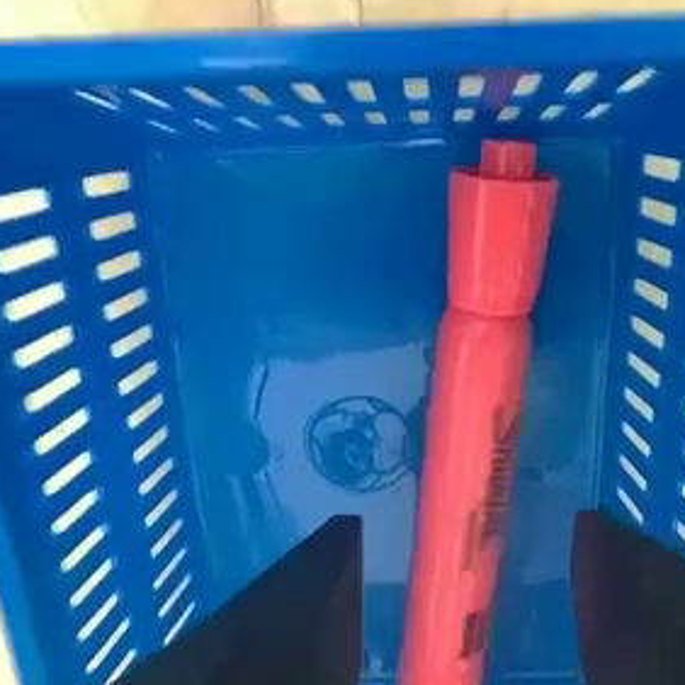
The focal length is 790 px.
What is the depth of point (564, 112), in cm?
12.6
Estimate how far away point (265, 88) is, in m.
0.10
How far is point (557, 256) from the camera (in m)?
0.15
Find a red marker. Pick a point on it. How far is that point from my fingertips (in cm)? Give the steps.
Where the fingertips would meet: pixel (471, 545), depth ~ 10.9 cm
Red marker: pixel (472, 455), depth ~ 14.2 cm
Ahead = object depth - fingertip depth = 14.2 - 10.9 = 3.3 cm
Right of the fingertips ~ 0.3 cm
Down from the fingertips ~ -1.0 cm
Distance = sqrt(ahead**2 + right**2 + down**2) = sqrt(3.3**2 + 0.3**2 + (-1.0)**2) = 3.5 cm
